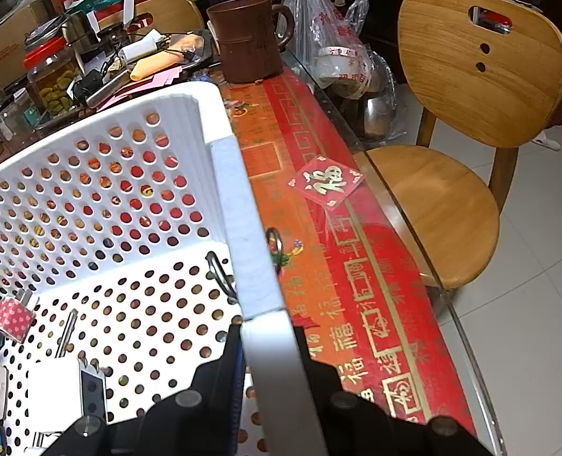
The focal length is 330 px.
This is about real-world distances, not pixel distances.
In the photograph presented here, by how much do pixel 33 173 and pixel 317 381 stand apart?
20.5cm

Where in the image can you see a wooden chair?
(480, 58)

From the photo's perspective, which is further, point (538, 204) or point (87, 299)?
point (538, 204)

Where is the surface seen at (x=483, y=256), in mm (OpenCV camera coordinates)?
(439, 54, 615)

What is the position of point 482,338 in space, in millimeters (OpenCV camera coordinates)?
(638, 334, 855)

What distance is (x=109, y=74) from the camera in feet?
1.480

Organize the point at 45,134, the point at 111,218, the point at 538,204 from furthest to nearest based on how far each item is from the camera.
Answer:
the point at 538,204 > the point at 45,134 > the point at 111,218

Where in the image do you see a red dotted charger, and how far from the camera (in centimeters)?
[13,319], 19.2 centimeters

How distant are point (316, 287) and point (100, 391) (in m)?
0.159

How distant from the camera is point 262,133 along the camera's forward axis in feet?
1.136

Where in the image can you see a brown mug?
(251,42)

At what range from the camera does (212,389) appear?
0.081m

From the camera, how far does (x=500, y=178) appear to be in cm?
70.6

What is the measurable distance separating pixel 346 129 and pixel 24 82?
643 mm

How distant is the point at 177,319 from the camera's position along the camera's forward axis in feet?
0.667

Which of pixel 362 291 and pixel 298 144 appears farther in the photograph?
pixel 298 144

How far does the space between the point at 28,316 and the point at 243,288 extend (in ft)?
0.805

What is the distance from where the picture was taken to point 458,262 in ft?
2.025

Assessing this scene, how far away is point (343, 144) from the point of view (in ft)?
1.043

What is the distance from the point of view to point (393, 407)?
6.32 inches
